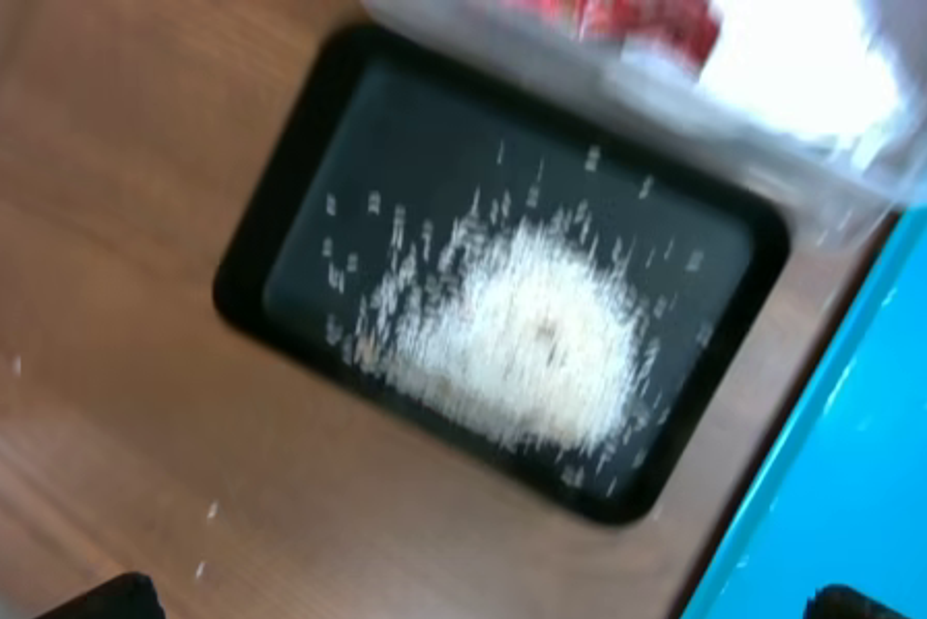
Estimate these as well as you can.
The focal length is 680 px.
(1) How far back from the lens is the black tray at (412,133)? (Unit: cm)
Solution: 39.0 cm
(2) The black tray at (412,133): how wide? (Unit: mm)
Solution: 192 mm
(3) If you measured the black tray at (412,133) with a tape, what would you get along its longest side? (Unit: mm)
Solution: 278 mm
